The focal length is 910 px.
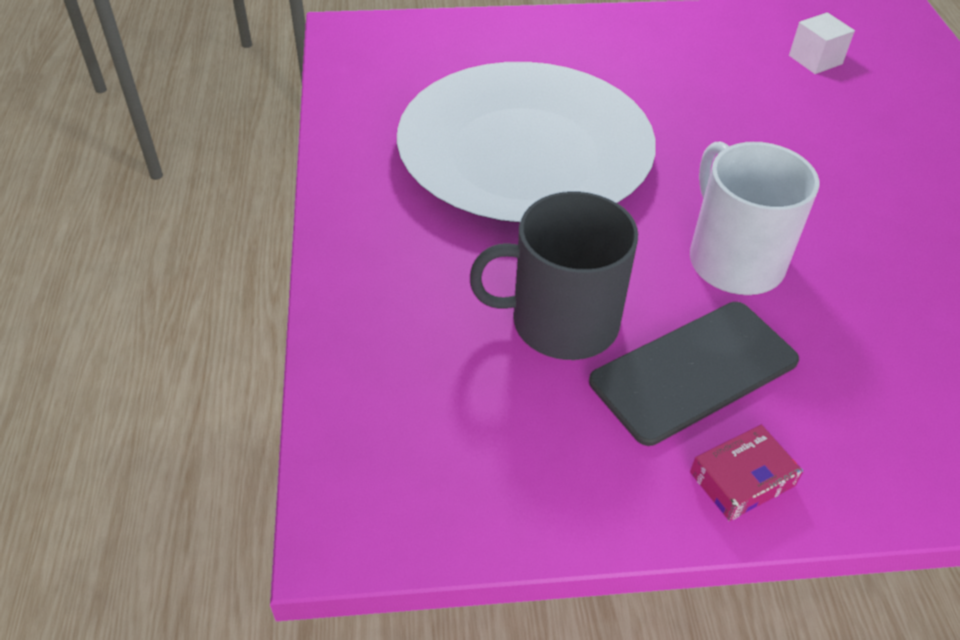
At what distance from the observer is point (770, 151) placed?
2.468 feet

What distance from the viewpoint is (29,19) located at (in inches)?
94.87

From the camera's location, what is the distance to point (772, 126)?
92.5 centimetres

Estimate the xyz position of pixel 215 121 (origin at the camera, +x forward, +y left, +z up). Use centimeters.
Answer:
(213.3, 62.1, 46.6)

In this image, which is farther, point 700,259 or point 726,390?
point 700,259

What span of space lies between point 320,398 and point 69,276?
131.1 cm

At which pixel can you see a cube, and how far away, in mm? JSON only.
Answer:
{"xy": [821, 43], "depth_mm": 966}

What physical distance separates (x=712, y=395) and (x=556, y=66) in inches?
16.64

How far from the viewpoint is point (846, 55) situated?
1014 mm

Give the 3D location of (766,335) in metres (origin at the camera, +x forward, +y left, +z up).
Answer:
(0.727, -0.229, -0.012)

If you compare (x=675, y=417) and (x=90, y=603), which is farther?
(x=90, y=603)

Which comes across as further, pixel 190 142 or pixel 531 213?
pixel 190 142

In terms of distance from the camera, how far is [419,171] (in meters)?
0.834

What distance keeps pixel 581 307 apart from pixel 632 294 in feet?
0.360

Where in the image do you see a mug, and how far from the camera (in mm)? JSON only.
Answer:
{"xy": [745, 230], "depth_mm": 718}

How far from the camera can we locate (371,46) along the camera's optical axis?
3.305 ft

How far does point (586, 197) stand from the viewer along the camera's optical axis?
701 mm

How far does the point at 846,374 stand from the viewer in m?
0.713

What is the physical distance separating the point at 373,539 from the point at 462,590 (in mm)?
69
